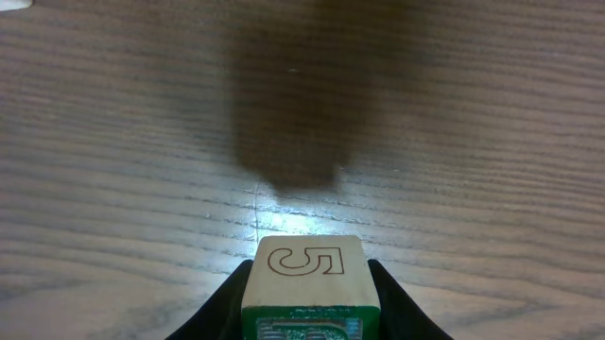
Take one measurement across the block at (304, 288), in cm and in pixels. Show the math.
True size: about 3.1 cm
Opposite edges: (246, 288), (374, 288)
Size in the image = 374 - 246 = 128 px
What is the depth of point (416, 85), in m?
0.118
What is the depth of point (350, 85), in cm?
11.7
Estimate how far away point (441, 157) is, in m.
0.126
